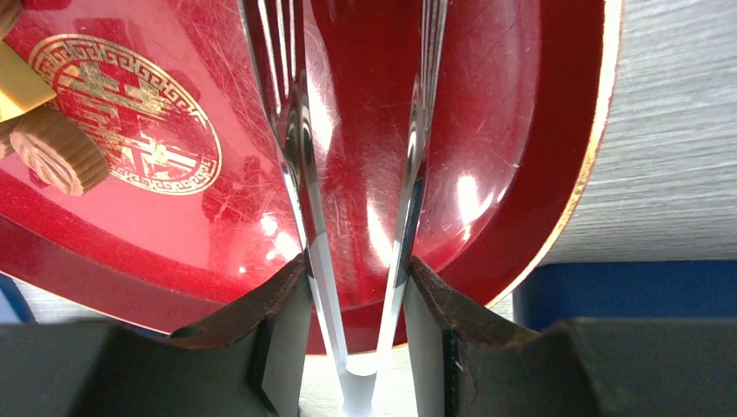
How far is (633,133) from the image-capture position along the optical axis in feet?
0.360

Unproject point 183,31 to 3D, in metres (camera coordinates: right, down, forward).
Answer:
(-0.053, -0.053, 0.109)

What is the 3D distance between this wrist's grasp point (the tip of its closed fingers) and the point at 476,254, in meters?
0.048

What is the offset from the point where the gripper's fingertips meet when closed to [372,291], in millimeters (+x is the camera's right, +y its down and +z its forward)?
(7, 23, 50)

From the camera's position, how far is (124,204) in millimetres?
181

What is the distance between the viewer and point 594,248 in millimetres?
150

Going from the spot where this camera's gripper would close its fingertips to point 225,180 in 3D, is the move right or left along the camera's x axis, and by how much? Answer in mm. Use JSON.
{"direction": "left", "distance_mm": 54}

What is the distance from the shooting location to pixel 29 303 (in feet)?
1.091

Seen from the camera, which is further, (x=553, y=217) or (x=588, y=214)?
(x=588, y=214)

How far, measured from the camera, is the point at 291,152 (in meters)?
0.108

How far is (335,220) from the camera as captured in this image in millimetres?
162

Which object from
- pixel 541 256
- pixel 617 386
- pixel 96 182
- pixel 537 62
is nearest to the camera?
pixel 617 386

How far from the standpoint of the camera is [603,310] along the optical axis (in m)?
0.142

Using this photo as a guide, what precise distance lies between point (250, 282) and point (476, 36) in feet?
0.593

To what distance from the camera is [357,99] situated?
4.60 inches

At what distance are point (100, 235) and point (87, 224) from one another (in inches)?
0.42

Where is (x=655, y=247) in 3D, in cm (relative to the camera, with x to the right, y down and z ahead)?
(11.2, 1.3, 14.3)

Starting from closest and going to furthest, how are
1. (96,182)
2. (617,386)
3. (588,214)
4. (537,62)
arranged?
1. (617,386)
2. (537,62)
3. (588,214)
4. (96,182)

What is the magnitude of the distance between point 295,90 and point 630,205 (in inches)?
4.70

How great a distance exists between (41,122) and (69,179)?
0.023 m

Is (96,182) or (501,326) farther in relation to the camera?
(96,182)

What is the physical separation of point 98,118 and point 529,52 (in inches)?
5.83

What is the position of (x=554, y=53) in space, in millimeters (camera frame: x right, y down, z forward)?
(45, -38, 88)

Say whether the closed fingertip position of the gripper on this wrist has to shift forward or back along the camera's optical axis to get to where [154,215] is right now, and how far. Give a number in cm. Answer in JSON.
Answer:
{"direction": "forward", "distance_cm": 3.5}

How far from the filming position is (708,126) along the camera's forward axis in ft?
0.342

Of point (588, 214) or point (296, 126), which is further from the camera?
point (588, 214)

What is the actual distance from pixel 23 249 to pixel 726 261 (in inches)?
13.49
